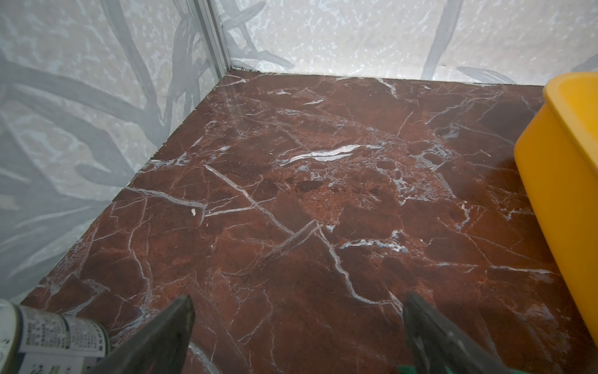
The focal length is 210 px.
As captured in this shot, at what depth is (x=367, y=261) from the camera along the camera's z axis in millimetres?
173

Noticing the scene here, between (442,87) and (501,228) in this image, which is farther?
(442,87)

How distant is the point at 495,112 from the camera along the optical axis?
0.916 ft

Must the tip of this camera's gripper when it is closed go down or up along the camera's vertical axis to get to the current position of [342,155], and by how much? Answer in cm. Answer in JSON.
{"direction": "up", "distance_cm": 8.4}

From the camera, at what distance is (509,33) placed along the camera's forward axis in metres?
0.309

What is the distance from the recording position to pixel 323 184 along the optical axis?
0.224 meters

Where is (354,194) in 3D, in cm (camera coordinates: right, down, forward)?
(5.7, 0.8, 21.3)

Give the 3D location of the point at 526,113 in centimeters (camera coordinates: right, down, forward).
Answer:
(29.9, -8.8, 27.3)

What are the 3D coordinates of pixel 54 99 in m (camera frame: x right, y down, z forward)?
(-0.242, -0.081, 0.208)

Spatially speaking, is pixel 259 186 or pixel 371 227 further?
pixel 259 186

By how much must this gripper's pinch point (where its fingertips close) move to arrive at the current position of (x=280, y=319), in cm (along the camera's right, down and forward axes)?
(-1.3, 4.0, 5.7)

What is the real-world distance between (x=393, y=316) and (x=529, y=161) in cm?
17.9

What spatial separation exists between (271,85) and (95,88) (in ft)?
0.751

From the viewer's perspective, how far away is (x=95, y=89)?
0.239m

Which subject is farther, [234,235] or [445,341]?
[234,235]

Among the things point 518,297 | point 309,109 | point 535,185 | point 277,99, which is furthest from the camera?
point 277,99

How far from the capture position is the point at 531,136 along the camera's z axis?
0.624ft

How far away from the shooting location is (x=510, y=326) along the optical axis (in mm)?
141

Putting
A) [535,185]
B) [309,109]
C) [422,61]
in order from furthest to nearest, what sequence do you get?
[422,61] → [309,109] → [535,185]

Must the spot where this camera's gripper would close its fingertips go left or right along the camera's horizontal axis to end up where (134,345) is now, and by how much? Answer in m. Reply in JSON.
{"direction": "left", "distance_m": 0.053}

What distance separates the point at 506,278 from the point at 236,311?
0.205m

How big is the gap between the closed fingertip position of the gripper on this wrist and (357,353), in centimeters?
7.8

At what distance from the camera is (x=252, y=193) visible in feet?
0.730

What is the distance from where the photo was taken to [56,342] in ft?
0.383

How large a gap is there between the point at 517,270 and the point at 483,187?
3.05 inches

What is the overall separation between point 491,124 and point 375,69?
202 mm

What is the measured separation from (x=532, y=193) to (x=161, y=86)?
456mm
